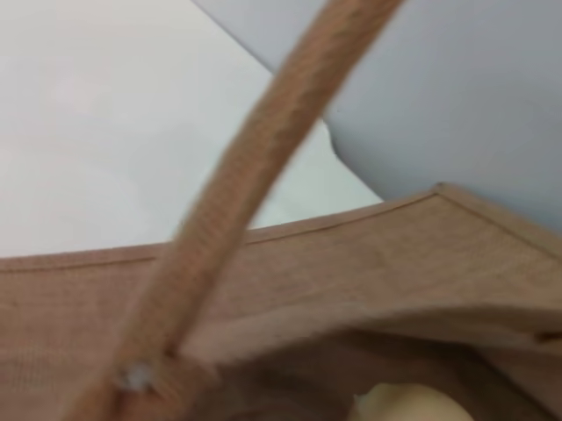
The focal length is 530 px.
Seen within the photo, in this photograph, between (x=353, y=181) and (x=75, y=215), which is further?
(x=353, y=181)

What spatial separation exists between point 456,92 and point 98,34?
1.229 feet

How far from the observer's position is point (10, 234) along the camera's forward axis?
13.58 inches

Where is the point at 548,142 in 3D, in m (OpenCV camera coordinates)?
(0.166, -0.044, 0.340)

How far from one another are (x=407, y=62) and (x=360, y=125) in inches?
3.18

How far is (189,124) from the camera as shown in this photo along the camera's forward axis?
1.532 feet

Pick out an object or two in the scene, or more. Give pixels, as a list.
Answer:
- handle strap [264,175]

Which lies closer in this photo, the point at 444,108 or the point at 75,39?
the point at 444,108

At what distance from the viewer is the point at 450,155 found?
0.412m

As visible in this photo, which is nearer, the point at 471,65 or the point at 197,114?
the point at 471,65

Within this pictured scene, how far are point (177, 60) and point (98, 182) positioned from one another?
0.205 meters

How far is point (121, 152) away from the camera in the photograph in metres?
0.424

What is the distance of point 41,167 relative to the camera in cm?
39.6

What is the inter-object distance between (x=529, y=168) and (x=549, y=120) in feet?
0.120

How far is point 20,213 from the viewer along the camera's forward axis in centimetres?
36.0

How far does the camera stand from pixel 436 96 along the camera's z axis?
1.332 ft

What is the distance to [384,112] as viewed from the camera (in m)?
0.457

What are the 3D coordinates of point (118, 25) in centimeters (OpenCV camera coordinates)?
(-18.2, -20.1, 58.0)
